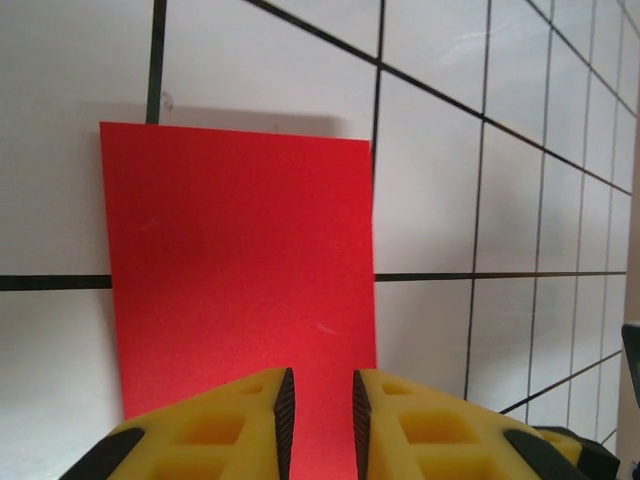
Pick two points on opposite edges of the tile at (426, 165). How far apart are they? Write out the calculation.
Physical size ≈ 9.4 cm
Opposite edges: (421, 271), (430, 96)
Size in pixels = √((430 − 421)² + (271 − 96)²) = 175 px
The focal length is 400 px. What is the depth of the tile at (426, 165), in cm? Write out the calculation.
Depth = focal length × physical size ÷ size in pixels = 400 × 9.4 ÷ 175 = 21.5 cm
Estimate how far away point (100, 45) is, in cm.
10.9
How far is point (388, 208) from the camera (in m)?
0.192
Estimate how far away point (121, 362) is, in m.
0.114
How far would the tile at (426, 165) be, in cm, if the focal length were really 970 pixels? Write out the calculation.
Depth = focal length × physical size ÷ size in pixels = 970 × 9.4 ÷ 175 = 52.1 cm
